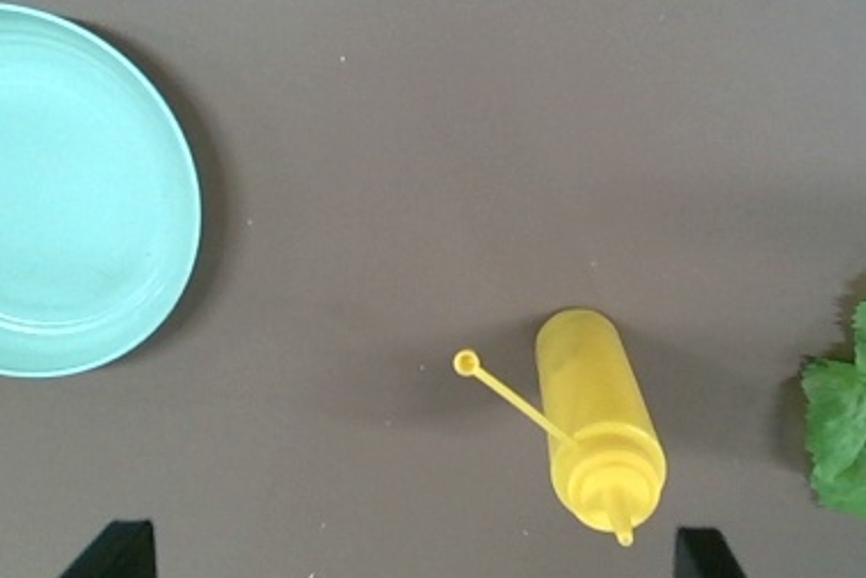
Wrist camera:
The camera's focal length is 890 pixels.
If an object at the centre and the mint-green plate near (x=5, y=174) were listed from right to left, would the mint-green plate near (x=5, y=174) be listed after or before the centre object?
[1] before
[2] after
2
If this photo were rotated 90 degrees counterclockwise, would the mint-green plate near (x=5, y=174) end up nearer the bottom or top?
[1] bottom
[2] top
1
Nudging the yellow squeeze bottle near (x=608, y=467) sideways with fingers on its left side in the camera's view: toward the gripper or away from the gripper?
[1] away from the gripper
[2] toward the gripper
1
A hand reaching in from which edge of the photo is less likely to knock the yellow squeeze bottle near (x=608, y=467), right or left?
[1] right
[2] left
2
